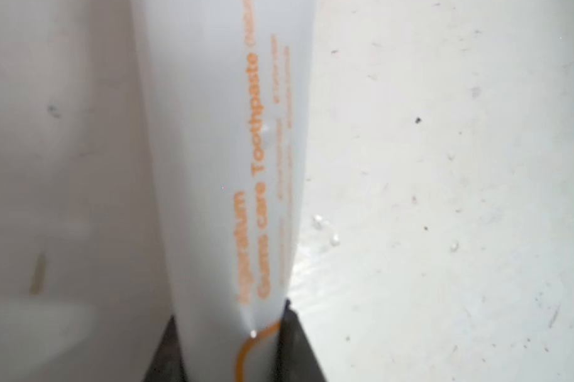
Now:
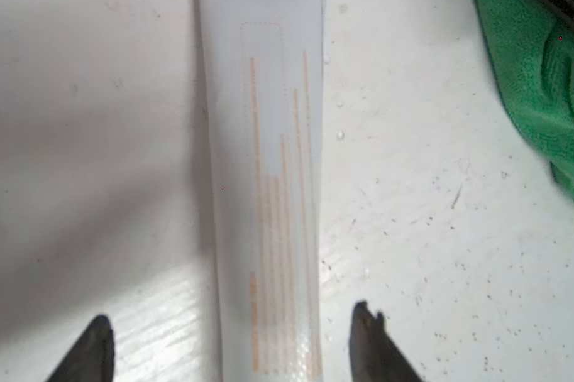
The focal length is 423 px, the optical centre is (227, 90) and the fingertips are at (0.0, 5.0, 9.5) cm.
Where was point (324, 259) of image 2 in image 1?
out of view
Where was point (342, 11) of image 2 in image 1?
[475, 95]
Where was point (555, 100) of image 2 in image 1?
out of view
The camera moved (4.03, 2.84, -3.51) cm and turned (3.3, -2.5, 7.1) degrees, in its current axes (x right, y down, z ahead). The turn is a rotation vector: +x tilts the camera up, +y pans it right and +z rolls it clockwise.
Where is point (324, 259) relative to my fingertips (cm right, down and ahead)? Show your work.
Same point in image 1: out of view, so can't triangulate
Estimated depth ≈ 15.9 cm
Right of the camera ≈ 3.6 cm
Down from the camera ≈ 5.9 cm
Offset = (right, down, depth) - fingertips = (3.6, 5.9, 15.9) - (0.0, 5.0, 9.5) = (3.6, 0.9, 6.4) cm
Would closing now pinch that exact spot? no
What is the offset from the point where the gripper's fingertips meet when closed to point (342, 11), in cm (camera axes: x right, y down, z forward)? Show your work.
Same point in image 1: (475, 95)
Lens distortion: small
Without the rotation = (475, 95) rotated by (-3.3, 2.5, -7.1) degrees = (501, 87)
Parallax in x = 501 - 342 = 159 px
Pixels from centre = 501 - 227 = 274 px
Depth = (focal length * move right - pixels from centre * move ahead) / parallax = (423 * 4.03 - 274 * (-3.51)) / 159 = (1704.69 - (-961.74)) / 159 = 2666.43 / 159 = 16.8 cm
Right of the camera ≈ 4.6 cm
Down from the camera ≈ -2.9 cm
Offset = (right, down, depth) - fingertips = (4.6, -2.9, 16.8) - (0.0, 5.0, 9.5) = (4.6, -7.9, 7.3) cm
Would closing now pinch that exact spot? no
